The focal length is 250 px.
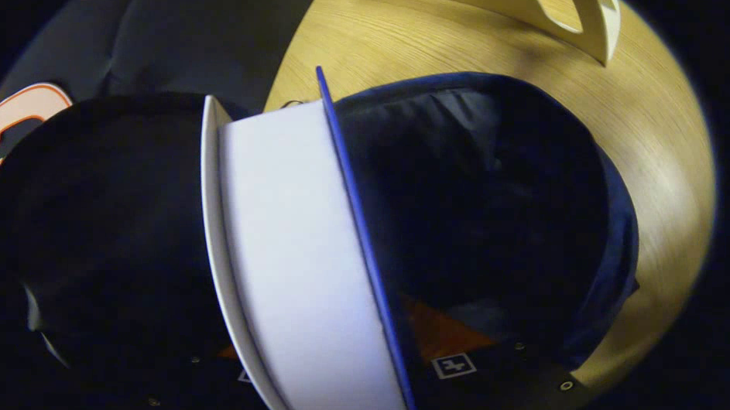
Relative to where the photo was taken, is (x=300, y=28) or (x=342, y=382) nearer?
(x=342, y=382)

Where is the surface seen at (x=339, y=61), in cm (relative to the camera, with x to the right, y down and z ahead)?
(-3.0, -21.7, 27.8)

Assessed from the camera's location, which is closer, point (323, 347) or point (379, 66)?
point (323, 347)

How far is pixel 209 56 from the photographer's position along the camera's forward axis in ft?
0.912

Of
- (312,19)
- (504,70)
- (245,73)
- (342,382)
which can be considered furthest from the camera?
(245,73)

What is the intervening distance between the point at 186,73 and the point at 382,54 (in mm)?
330

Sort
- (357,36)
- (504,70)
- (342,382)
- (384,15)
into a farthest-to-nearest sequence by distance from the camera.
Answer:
(357,36)
(384,15)
(504,70)
(342,382)

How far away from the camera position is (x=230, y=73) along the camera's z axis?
340 mm

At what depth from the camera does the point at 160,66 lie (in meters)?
0.228

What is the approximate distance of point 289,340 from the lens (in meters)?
0.066

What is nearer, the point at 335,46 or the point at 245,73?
the point at 335,46

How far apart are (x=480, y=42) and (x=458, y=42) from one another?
0.022 meters

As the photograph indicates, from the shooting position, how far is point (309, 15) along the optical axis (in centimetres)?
31.0

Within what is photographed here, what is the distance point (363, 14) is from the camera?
0.749ft

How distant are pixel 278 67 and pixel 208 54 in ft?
0.512

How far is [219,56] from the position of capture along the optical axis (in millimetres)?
292

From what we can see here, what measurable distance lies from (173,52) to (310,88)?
251 millimetres

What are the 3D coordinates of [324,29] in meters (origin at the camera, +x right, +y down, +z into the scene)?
(-0.055, -0.307, 0.288)

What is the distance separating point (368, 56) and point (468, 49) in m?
0.129

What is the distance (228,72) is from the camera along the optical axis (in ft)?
1.104

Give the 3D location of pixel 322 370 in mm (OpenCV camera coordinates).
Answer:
(-12, 63, 64)

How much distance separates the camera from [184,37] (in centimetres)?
21.4

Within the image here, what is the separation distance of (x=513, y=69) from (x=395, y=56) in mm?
127
